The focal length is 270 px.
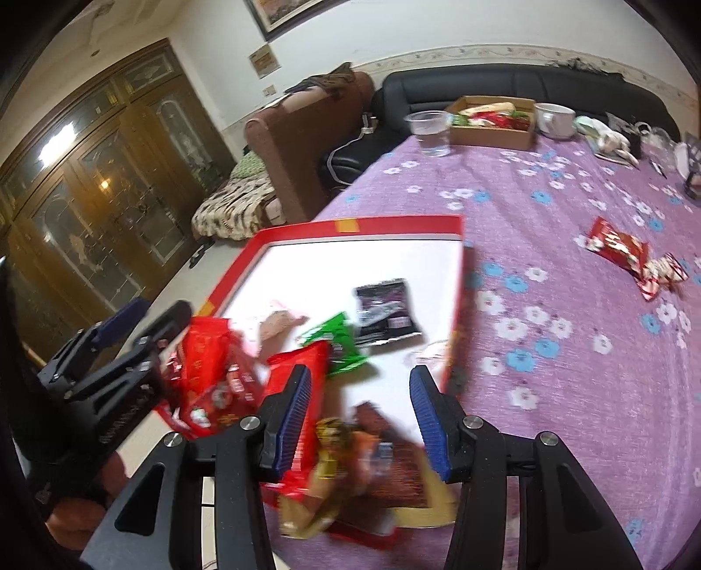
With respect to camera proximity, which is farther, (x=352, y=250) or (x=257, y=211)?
(x=257, y=211)

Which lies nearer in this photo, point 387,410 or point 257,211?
point 387,410

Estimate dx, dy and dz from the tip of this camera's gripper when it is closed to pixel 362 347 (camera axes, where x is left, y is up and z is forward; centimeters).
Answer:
(-0.3, 0.4, 6.5)

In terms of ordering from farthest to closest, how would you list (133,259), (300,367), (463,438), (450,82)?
(133,259), (450,82), (300,367), (463,438)

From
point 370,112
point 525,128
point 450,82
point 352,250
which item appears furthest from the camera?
point 370,112

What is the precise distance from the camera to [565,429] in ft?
0.41

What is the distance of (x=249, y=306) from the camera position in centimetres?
28.8

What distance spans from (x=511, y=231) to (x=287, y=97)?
135.1 centimetres

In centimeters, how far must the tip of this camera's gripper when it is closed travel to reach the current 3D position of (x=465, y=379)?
9.0

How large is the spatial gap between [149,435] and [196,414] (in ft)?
5.68

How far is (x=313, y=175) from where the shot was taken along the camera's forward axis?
52.06 inches

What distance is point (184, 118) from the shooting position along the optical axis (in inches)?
80.61

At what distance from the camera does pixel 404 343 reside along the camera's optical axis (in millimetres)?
199

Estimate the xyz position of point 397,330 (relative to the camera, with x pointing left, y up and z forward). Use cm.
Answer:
(-2.8, -2.0, 19.1)

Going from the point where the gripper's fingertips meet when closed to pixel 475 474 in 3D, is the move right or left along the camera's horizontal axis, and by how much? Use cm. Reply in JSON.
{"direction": "right", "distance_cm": 2.9}

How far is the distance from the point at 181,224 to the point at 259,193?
1.46m

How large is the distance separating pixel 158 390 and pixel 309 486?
90 mm

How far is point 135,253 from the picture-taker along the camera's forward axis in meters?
2.09

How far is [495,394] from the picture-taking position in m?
0.16

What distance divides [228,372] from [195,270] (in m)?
2.59

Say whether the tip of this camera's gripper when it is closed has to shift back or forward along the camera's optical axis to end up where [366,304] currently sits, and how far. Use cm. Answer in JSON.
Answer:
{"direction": "forward", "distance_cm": 8.3}

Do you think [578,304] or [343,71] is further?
[343,71]

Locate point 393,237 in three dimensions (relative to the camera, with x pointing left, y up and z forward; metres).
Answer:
(-0.038, 0.068, 0.280)

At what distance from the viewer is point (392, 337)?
0.624ft

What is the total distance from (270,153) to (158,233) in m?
2.05

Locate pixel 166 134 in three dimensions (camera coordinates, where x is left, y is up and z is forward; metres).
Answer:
(2.079, 1.819, 1.958)

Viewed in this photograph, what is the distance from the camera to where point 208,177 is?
2.58m
